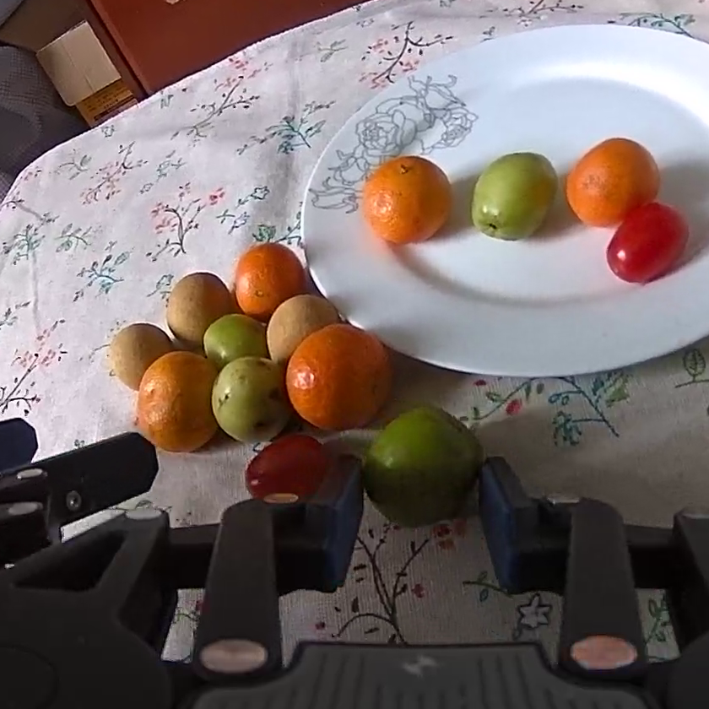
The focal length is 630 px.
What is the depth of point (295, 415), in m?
0.196
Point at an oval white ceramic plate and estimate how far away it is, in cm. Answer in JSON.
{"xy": [470, 302], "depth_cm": 20.8}
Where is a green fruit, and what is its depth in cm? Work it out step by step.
Position in the image: (419, 470)
Edges: (393, 521), (447, 413)
Apparent span = √((447 - 393)² + (521 - 413)²) = 121 px
Physical span ≈ 2.9 cm
Depth = focal length × physical span / apparent span = 630 × 2.9 / 121 = 15.1 cm
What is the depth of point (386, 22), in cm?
35.5
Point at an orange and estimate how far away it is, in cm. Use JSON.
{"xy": [616, 176], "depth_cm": 19.3}
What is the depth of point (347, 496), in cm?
11.7
